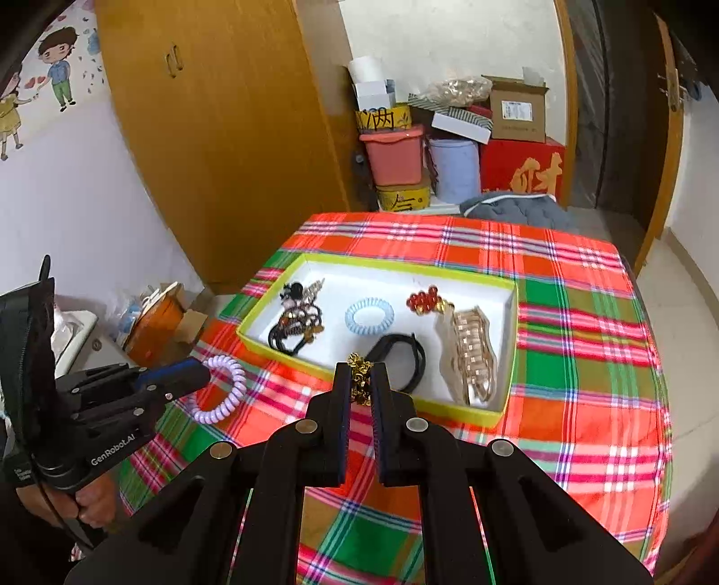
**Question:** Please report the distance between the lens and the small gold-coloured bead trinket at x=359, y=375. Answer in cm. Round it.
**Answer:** Roughly 12 cm

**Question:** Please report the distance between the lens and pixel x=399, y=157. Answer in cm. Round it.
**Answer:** Roughly 86 cm

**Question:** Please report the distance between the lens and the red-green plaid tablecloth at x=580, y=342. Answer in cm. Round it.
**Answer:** Roughly 22 cm

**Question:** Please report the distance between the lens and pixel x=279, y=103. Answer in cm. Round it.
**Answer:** Roughly 57 cm

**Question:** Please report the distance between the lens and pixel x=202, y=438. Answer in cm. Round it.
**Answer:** Roughly 24 cm

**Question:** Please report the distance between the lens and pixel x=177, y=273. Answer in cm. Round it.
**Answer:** Roughly 107 cm

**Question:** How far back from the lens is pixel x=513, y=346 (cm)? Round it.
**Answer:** Roughly 21 cm

